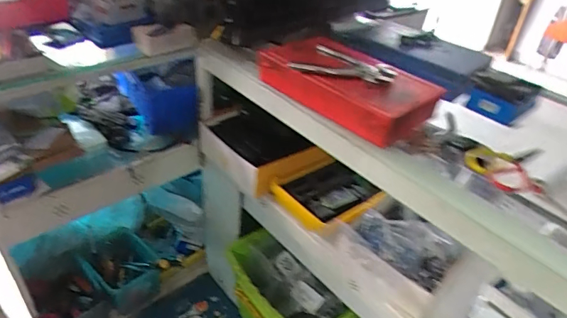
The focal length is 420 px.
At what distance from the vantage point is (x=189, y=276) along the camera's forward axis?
4.656 feet

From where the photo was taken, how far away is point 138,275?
4.246 feet

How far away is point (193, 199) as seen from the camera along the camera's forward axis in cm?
132.7

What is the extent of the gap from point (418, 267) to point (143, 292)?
0.85m

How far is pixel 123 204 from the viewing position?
1369 mm

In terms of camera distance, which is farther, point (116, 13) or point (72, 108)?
point (72, 108)

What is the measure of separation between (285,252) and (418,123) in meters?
0.62

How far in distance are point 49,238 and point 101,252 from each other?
0.16 metres

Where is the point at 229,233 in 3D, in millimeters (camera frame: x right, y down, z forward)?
(-160, 223, 1238)

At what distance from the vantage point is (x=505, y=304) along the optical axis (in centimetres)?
65.7

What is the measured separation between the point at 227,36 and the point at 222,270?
2.717ft

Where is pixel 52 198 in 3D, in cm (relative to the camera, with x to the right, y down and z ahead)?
(-54.0, 9.2, 97.3)

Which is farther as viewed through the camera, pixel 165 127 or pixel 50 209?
pixel 165 127

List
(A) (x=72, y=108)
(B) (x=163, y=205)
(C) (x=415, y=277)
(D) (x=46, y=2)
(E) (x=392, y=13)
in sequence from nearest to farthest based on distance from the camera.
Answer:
1. (C) (x=415, y=277)
2. (D) (x=46, y=2)
3. (A) (x=72, y=108)
4. (B) (x=163, y=205)
5. (E) (x=392, y=13)

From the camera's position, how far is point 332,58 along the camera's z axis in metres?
0.80

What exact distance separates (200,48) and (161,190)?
49.0cm

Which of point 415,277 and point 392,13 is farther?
point 392,13

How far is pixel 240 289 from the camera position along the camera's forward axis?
3.462 ft

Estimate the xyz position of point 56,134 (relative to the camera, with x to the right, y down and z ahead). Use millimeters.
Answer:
(-544, -59, 996)

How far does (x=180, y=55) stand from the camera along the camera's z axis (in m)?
1.02

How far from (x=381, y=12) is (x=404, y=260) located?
1.03 m

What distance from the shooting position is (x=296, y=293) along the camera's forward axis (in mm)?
1095

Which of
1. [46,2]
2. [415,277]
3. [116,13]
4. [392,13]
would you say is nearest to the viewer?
[415,277]
